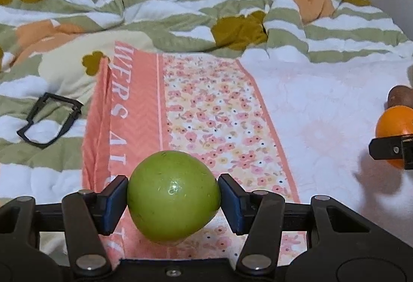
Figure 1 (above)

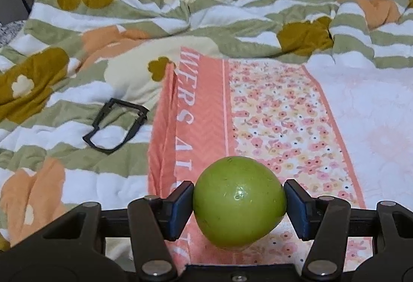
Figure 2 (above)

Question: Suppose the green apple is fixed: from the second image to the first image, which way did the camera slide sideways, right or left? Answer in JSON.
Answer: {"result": "right"}

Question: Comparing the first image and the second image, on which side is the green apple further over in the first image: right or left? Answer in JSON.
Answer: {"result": "left"}

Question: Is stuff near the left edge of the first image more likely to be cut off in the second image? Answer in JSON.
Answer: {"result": "no"}

